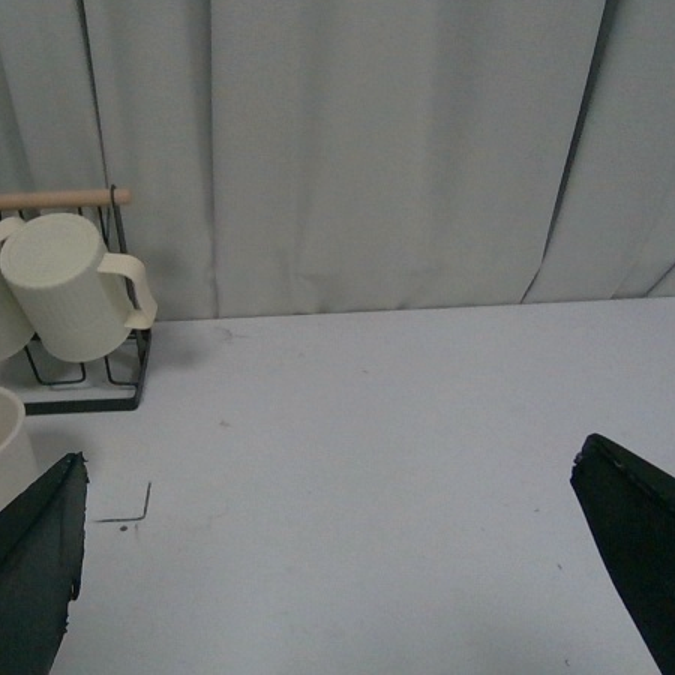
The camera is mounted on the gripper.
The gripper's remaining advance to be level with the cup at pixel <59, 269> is 0.309 m.
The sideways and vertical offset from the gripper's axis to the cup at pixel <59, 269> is 0.151 m to the left and 0.110 m down.
